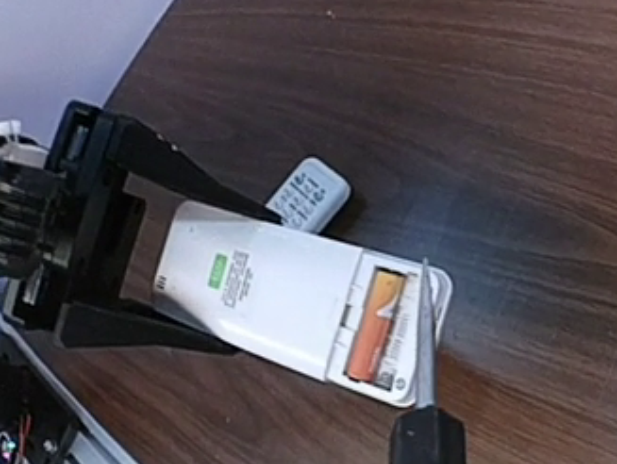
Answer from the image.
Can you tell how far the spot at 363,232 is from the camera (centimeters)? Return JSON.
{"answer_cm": 43.5}

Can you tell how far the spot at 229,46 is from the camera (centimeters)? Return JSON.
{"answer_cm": 62.5}

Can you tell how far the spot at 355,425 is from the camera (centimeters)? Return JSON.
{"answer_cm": 37.8}

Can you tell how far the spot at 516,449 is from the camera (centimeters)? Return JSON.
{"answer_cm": 31.7}

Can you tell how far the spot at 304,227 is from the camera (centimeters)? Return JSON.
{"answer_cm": 43.8}

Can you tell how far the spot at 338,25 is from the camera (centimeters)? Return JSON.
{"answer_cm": 54.4}

